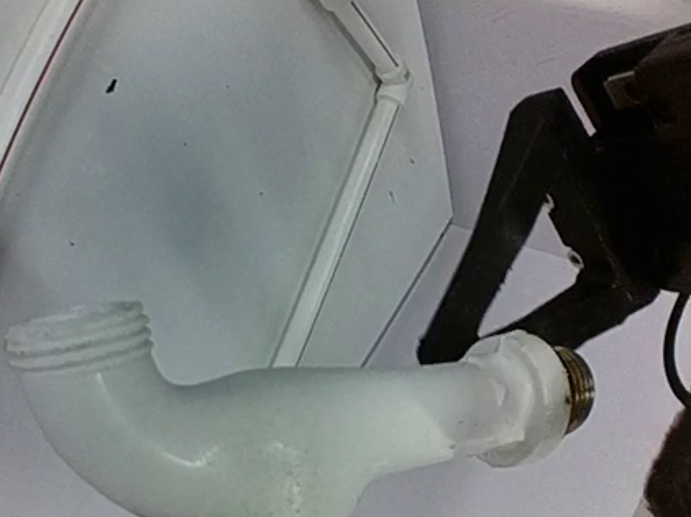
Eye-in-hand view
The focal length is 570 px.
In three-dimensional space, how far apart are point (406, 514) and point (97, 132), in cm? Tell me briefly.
roughly 60.0 cm
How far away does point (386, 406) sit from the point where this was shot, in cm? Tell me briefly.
Estimated at 8.7 cm.
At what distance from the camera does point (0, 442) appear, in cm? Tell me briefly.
Close to 32.8 cm.
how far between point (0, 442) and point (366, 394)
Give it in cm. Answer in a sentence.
That's roughly 35.9 cm.
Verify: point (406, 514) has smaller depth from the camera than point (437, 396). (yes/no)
No.
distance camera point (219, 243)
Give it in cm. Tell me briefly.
Roughly 47.0 cm.
